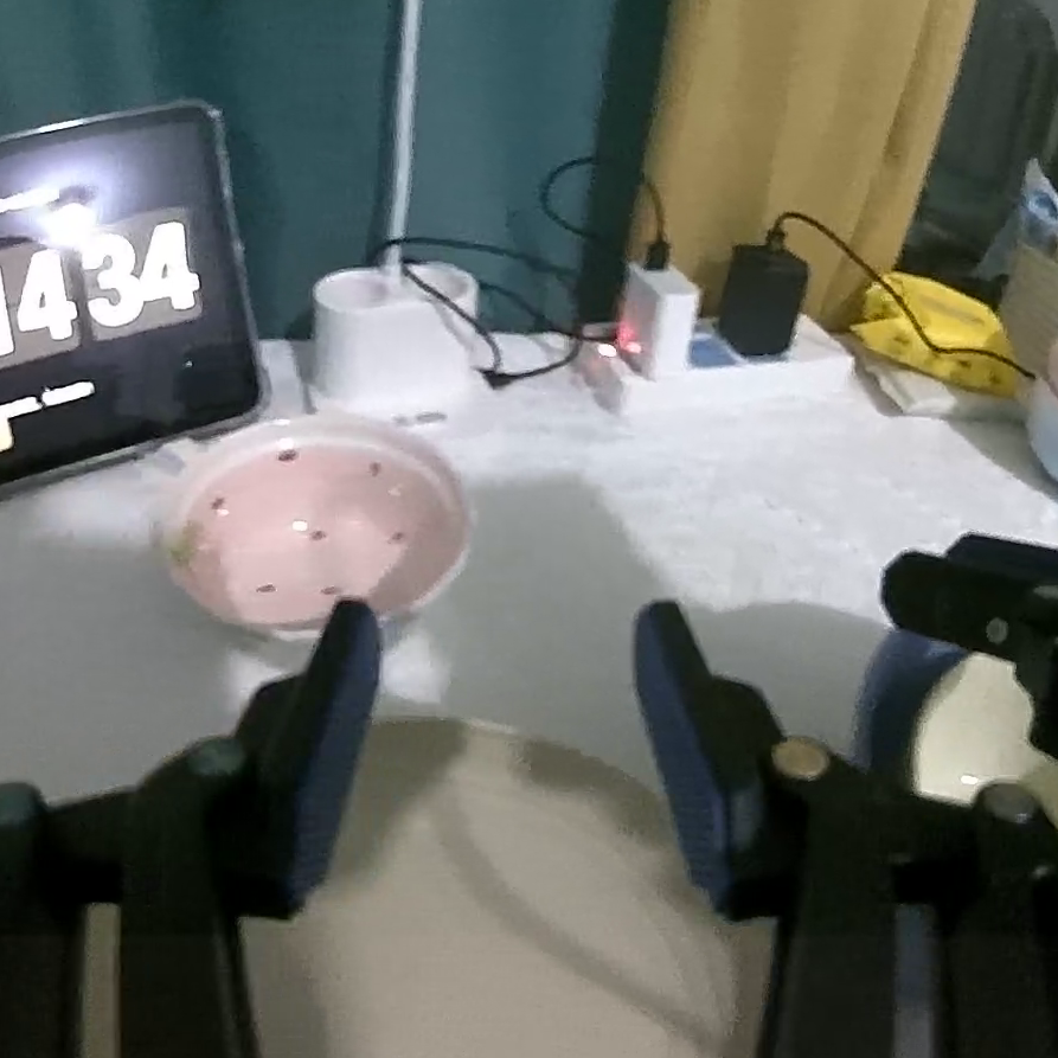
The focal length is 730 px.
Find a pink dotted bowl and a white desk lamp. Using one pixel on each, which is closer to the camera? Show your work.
Pink dotted bowl: at (290, 517), depth ≈ 30.9 cm
White desk lamp: at (389, 352), depth ≈ 38.4 cm
Depths: 30.9 < 38.4
Answer: pink dotted bowl
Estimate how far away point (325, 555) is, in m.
0.313
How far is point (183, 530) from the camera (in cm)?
25.8
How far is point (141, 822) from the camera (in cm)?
6.4
